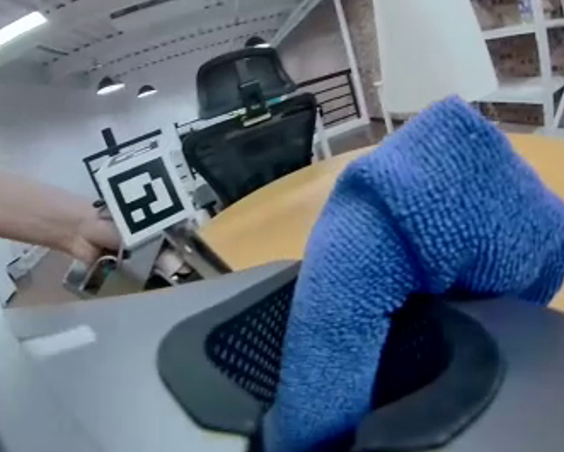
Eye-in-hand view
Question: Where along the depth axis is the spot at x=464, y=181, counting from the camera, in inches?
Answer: 2.2

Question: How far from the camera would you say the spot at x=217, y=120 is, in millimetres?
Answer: 811

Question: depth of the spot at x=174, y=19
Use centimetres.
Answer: 340.5

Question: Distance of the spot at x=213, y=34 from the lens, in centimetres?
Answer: 381.1

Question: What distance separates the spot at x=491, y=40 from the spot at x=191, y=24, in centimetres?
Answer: 459.8

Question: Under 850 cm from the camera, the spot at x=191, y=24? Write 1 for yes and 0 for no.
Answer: 1

